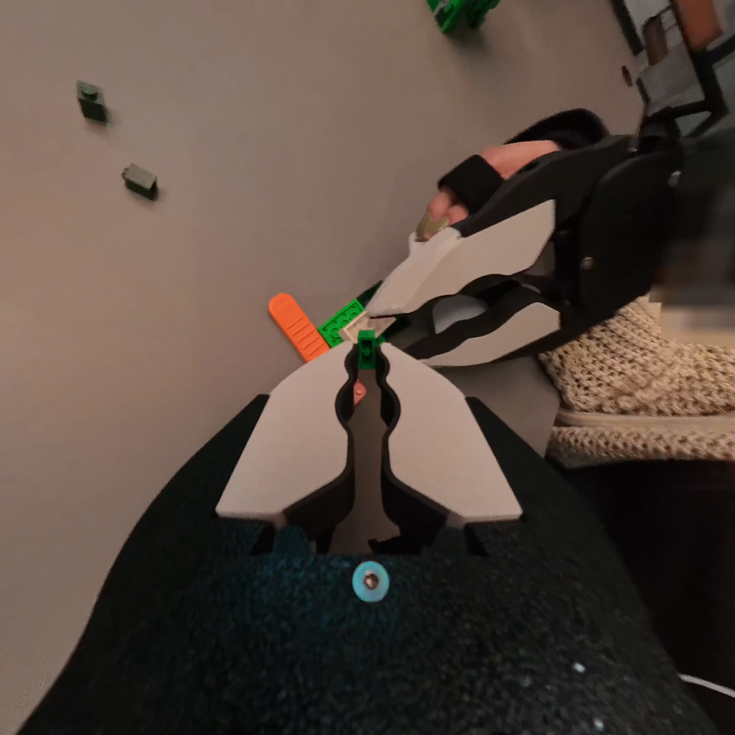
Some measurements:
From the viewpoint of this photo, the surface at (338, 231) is 0.192 m away.
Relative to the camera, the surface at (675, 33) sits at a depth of 2.188 m.
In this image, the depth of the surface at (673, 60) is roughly 2.381 m.
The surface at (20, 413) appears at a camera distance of 0.114 m.
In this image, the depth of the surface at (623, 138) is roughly 0.121 m.
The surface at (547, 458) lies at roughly 0.319 m from the camera.
